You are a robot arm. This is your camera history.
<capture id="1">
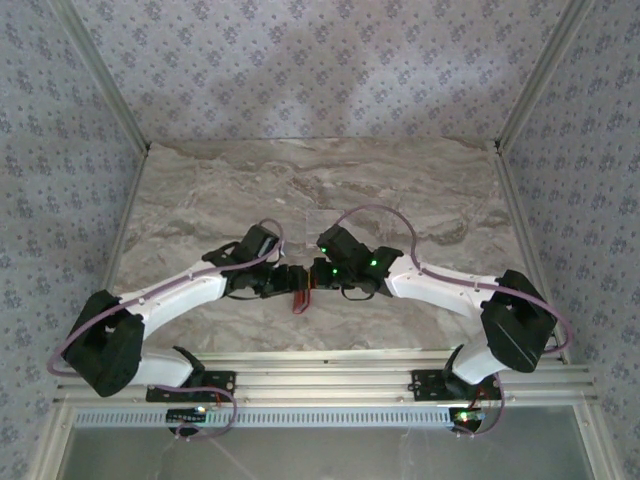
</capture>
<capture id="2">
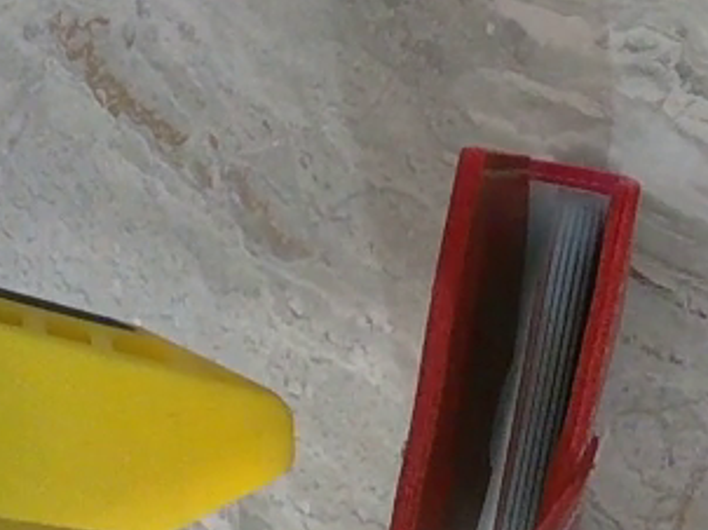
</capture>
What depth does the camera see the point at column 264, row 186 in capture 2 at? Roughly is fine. 247 mm
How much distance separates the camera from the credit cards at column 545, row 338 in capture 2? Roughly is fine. 177 mm
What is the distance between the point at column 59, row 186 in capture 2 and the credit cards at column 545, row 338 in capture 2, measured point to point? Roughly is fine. 181 mm
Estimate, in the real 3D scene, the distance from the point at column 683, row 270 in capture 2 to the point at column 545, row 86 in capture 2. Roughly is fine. 50 mm
